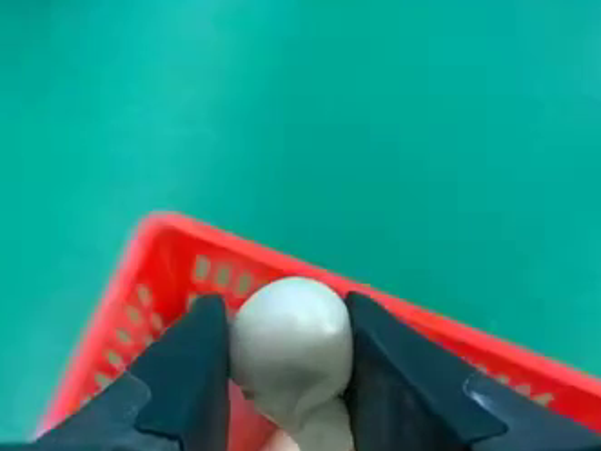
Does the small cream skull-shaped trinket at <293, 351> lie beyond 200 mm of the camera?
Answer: no
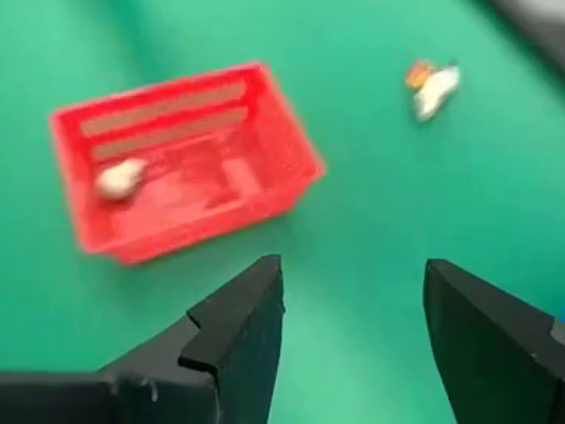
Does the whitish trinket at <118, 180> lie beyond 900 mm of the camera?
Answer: no
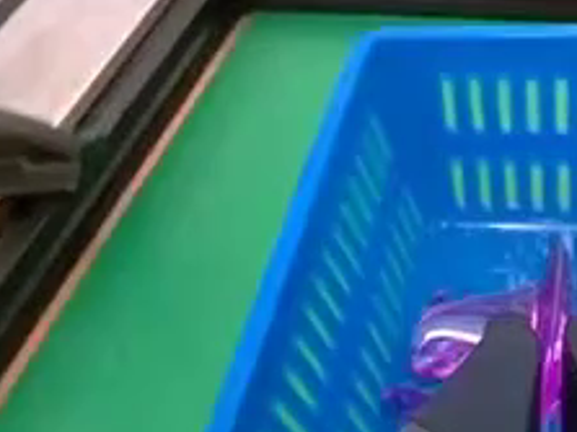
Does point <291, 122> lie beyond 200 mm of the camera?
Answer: yes
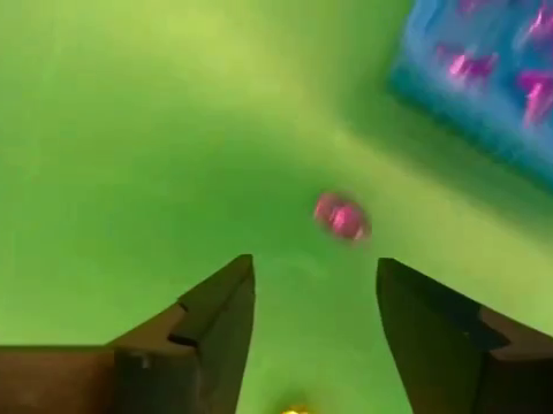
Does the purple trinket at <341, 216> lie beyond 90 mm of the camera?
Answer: yes
